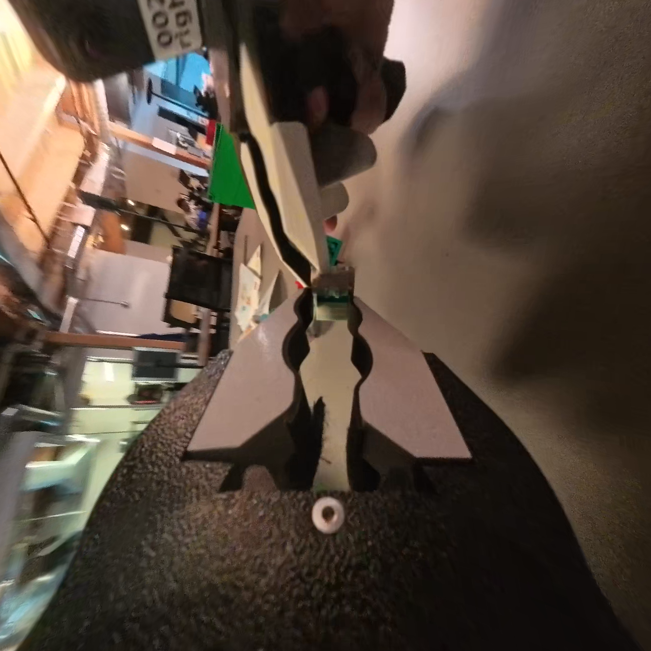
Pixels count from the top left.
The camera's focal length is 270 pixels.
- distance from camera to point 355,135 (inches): 5.5
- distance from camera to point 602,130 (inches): 3.8
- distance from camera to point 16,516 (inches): 129.6
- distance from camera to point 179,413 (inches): 2.9
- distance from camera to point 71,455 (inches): 191.0
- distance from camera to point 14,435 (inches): 139.0
